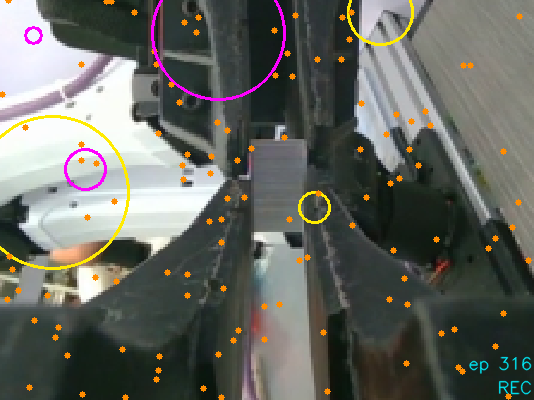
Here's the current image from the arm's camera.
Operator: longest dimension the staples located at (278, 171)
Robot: It's about 0.8 in long.
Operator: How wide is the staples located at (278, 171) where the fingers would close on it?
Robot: Roughly 0.4 in.
